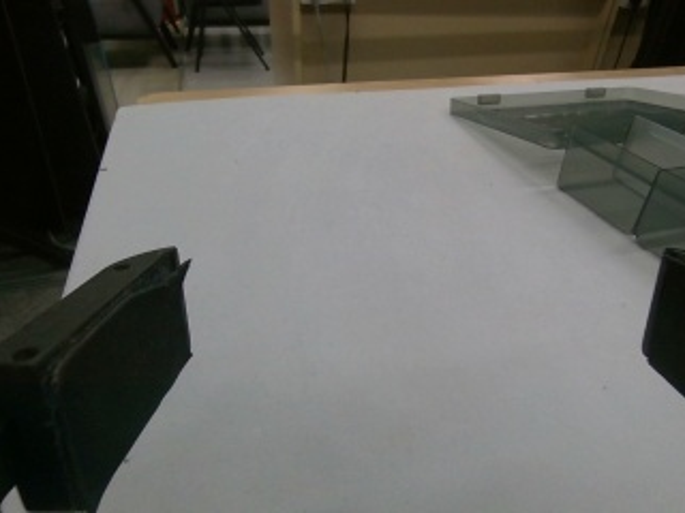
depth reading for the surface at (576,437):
14 cm
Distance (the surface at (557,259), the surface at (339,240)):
11 cm
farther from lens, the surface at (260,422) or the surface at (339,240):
The surface at (339,240)
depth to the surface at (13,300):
119 cm
